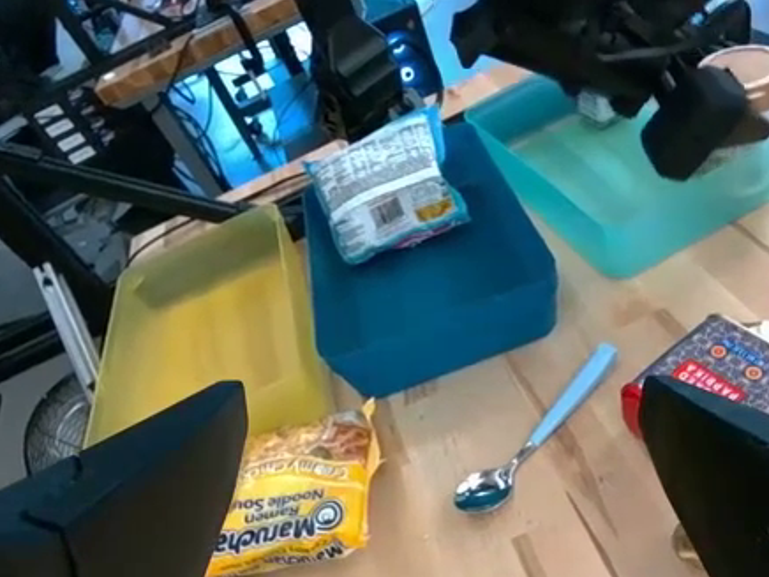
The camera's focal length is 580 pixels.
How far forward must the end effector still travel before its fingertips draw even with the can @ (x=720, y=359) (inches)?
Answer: Close to 8.2 inches.
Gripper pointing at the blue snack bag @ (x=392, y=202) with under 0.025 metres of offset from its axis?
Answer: no
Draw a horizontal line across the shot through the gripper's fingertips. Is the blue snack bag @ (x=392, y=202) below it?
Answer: No.
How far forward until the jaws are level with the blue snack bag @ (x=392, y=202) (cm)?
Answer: Something like 44.8 centimetres.
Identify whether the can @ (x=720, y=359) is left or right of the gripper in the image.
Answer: From what I can see, right.
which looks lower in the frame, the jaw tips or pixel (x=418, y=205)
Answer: The jaw tips are lower in the frame.
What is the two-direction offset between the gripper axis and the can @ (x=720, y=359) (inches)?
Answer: You'd move 6.9 inches right and 3.5 inches down.
